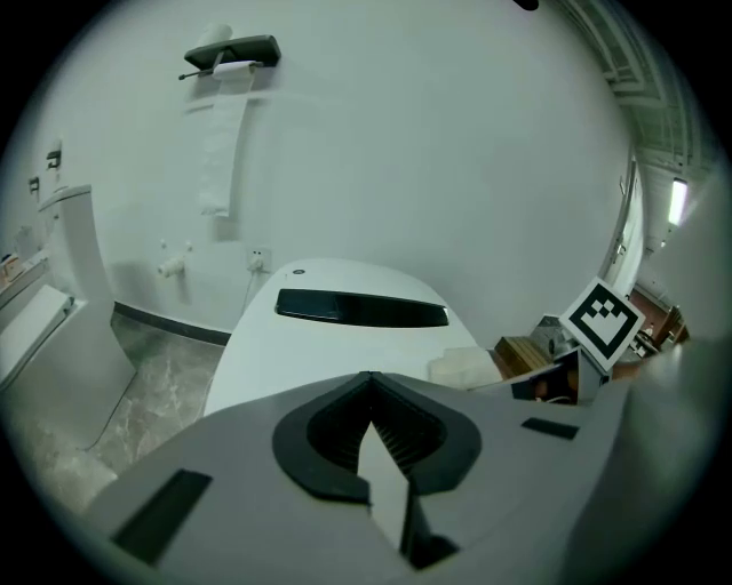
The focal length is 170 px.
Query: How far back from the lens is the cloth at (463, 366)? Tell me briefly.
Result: Close to 17.4 cm.
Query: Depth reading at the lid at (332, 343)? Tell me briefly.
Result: Looks like 21.4 cm.
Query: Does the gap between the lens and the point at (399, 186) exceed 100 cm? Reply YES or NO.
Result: NO
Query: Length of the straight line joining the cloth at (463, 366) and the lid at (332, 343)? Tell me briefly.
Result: Roughly 16.2 cm.
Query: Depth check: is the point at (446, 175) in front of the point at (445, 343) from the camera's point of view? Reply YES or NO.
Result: NO
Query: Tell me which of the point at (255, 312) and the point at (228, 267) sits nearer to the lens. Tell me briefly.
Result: The point at (255, 312) is nearer the lens.
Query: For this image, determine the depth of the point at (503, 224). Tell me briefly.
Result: 53.5 cm, roughly.
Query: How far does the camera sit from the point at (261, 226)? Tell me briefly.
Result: Around 44.9 cm.
